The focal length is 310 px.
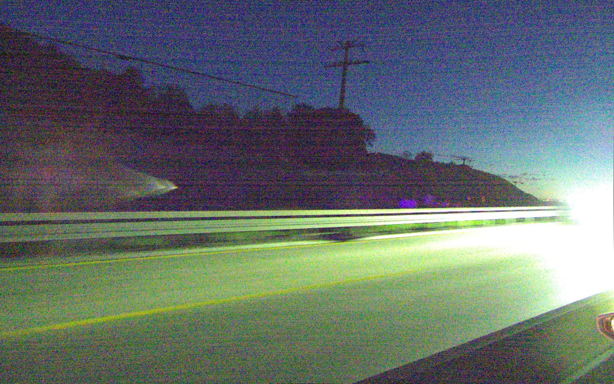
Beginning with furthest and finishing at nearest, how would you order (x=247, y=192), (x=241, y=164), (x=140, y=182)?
1. (x=241, y=164)
2. (x=247, y=192)
3. (x=140, y=182)

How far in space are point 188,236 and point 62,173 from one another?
5131cm

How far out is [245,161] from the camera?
7954 centimetres

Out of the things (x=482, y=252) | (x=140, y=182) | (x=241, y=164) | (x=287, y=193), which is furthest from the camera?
(x=241, y=164)

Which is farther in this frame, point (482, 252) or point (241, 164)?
point (241, 164)

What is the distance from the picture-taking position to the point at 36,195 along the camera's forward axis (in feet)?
135

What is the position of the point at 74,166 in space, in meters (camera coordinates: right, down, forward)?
(-36.73, -4.22, 49.33)

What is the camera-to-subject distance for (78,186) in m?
42.7

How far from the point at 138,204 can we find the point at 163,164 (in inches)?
634

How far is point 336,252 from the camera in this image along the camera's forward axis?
7960 mm

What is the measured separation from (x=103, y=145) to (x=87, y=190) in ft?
79.1

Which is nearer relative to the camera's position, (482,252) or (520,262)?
(520,262)

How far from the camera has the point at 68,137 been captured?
6158 cm

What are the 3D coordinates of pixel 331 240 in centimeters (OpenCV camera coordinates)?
(71, 145, 1032)

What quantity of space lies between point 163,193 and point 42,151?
24076 millimetres

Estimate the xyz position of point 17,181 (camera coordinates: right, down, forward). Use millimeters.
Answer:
(-37349, -1584, 40242)

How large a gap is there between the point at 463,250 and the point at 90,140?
73.9 metres

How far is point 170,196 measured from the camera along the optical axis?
50505mm

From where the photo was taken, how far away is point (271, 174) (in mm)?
73467

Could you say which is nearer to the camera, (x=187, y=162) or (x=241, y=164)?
(x=187, y=162)

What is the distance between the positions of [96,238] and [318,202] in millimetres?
64805

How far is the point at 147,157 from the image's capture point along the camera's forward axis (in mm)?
66329

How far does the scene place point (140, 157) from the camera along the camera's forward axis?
65.1 metres
